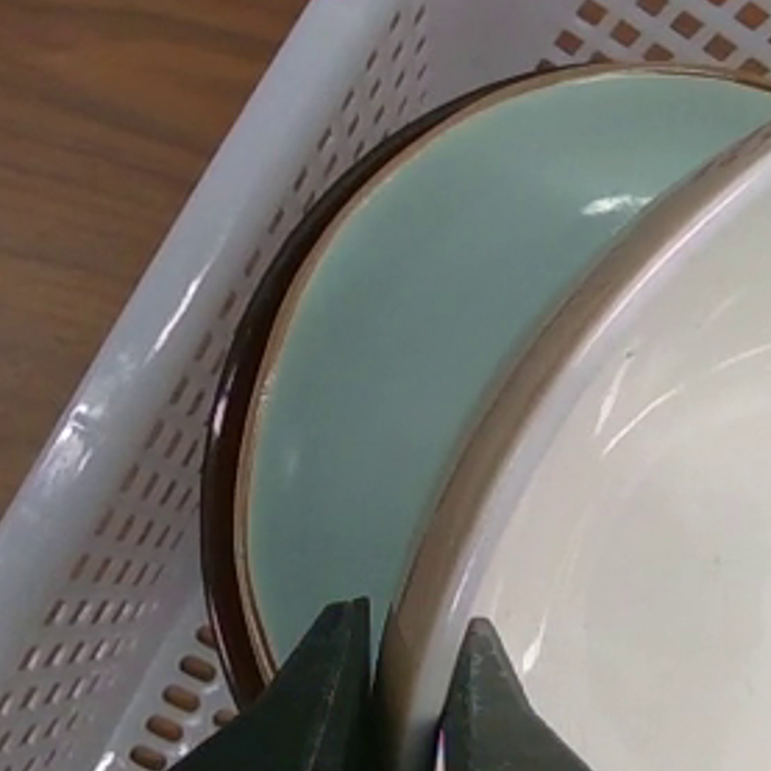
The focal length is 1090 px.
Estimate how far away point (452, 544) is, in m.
0.11
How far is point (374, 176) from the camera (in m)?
0.22
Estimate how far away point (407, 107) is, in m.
0.28
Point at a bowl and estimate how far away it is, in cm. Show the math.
Location: (416, 288)
Edge pixels: (209, 581), (628, 68)
Span in the image = sqrt((628 - 209)**2 + (581 - 68)**2) = 662 px
True span ~ 13.8 cm
Depth = focal length * true span / span in the image = 1090 * 13.8 / 662 = 22.7 cm
